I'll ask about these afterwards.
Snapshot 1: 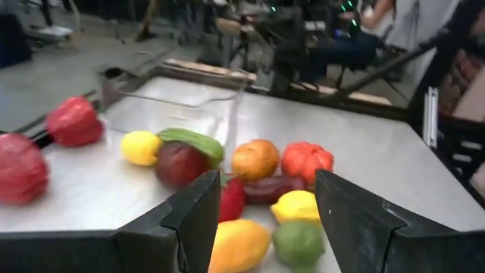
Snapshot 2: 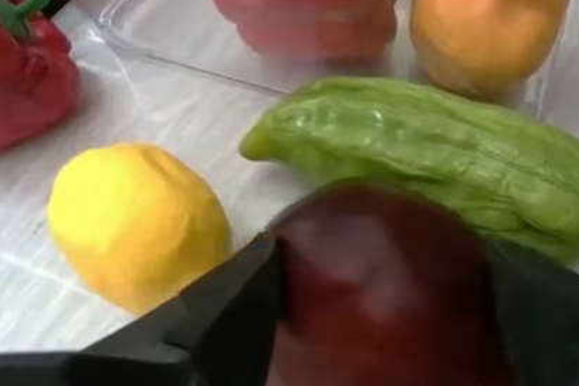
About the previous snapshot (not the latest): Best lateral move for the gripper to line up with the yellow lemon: left.
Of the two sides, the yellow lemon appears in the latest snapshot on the left.
